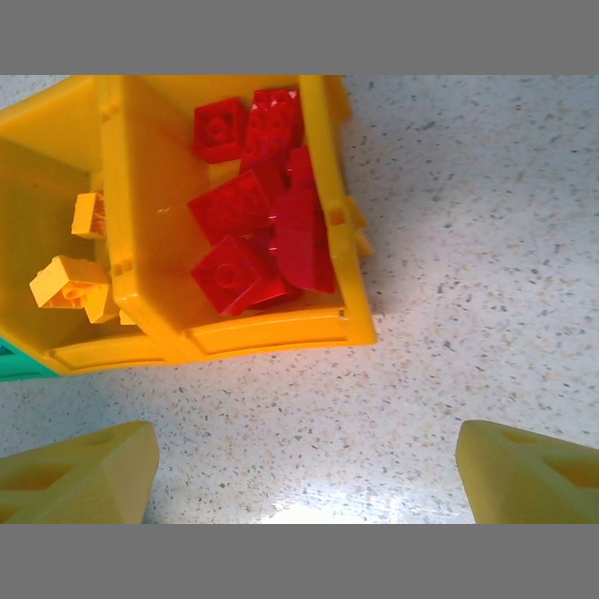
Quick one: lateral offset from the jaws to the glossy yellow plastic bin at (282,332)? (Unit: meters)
Left 0.012 m
